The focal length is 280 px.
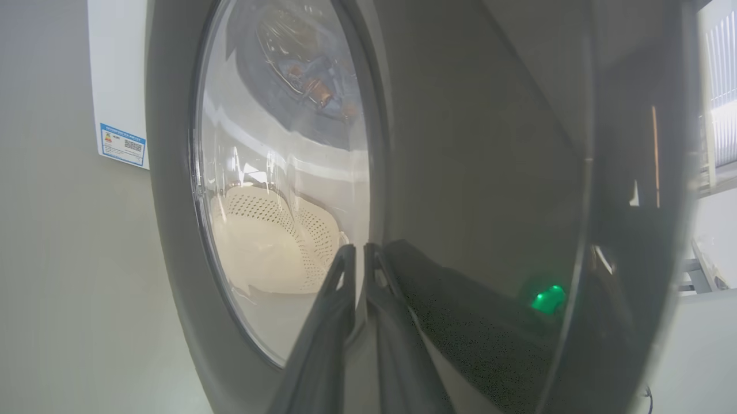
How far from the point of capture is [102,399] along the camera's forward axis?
42.7 cm

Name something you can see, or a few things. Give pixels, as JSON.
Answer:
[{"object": "blue-white sticker", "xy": [122, 143]}, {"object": "door", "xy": [473, 172]}]

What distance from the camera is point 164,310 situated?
1.750ft

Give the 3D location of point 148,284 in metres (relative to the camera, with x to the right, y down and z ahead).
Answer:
(-0.437, 0.124, 0.533)

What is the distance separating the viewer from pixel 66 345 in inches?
16.75

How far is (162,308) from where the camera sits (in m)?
0.532

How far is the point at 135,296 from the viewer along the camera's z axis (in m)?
0.513

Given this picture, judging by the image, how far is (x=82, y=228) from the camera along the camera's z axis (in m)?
0.481

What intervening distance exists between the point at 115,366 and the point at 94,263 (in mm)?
189

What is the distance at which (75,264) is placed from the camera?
472 millimetres

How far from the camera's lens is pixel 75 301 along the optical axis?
0.454m

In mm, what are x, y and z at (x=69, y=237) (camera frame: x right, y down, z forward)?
(-538, 30, 471)
